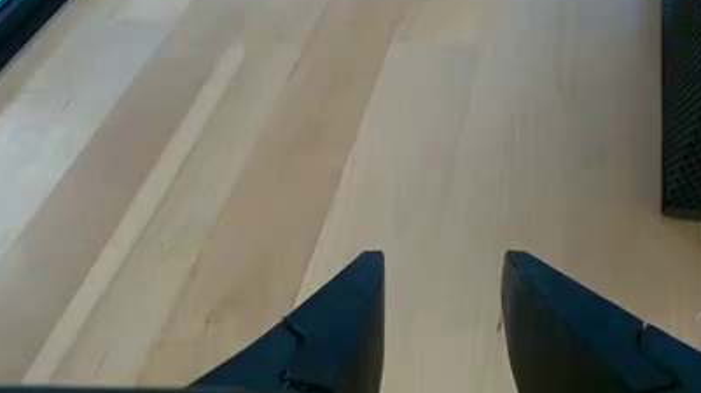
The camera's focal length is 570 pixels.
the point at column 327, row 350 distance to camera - 67 mm
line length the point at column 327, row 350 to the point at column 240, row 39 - 283 mm
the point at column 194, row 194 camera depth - 254 mm
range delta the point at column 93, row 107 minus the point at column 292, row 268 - 89 mm
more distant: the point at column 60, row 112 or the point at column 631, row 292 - the point at column 60, row 112
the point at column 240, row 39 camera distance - 323 mm
